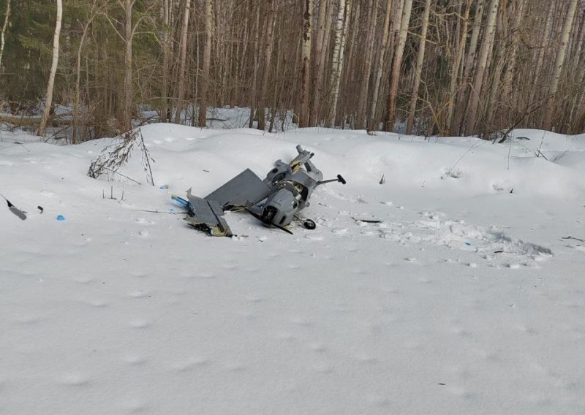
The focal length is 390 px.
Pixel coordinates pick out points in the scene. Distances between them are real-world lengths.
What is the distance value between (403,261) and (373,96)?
977cm

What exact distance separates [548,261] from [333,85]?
314 inches

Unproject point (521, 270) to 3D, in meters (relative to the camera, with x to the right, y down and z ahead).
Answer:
(1.83, 0.51, 3.12)

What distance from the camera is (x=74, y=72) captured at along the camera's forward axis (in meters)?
9.59

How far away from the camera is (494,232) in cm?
409

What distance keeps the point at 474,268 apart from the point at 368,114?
1201 cm

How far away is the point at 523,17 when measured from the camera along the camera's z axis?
1186cm

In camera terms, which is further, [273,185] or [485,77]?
[485,77]

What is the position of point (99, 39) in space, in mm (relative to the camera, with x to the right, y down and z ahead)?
(-5481, -4795, 11086)

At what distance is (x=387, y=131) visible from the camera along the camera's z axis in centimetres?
904

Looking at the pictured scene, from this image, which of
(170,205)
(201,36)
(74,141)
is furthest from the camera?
(201,36)

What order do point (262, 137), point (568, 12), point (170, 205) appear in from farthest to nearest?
1. point (568, 12)
2. point (262, 137)
3. point (170, 205)

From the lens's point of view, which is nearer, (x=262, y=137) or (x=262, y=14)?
(x=262, y=137)

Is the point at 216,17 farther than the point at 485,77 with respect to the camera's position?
Yes

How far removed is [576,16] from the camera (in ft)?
69.7

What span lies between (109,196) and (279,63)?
33.4 feet

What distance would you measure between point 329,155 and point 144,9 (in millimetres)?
7927

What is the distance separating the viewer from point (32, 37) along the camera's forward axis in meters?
10.6

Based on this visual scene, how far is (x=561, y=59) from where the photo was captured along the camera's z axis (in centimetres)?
970

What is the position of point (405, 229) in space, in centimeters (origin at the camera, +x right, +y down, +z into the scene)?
(120, 24, 413)

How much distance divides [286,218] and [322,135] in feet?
12.4

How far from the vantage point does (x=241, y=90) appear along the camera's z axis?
1791cm

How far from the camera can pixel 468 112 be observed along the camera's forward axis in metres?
9.77
